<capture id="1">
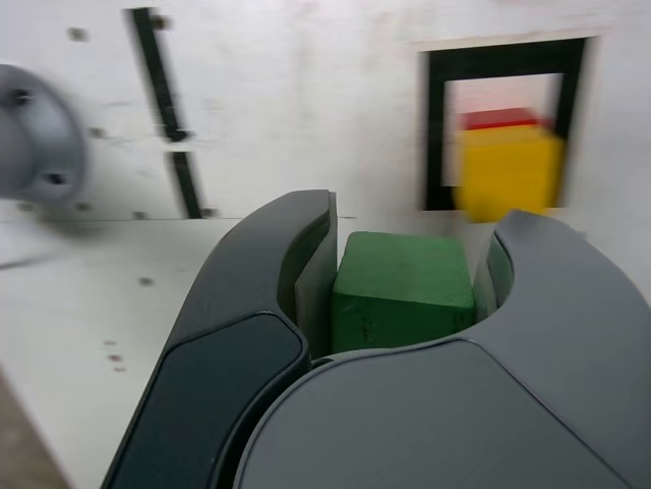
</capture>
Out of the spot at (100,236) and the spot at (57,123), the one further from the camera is the spot at (100,236).
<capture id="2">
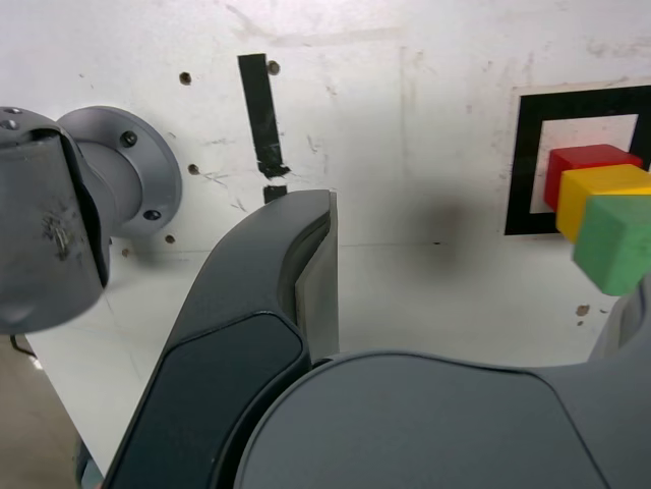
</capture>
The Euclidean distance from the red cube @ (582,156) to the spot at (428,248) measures 4.9 in.
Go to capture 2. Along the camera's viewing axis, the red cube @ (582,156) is 10.3 in out.
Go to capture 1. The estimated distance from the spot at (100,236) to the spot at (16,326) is 7.3 in.
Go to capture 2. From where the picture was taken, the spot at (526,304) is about 13.4 in away.
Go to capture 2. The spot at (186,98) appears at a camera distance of 11.4 in.
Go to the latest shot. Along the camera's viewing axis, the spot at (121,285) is 14.9 in out.
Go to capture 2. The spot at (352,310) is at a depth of 14.2 in.
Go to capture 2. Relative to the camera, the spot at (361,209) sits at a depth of 12.4 in.
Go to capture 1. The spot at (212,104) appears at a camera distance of 11.0 in.
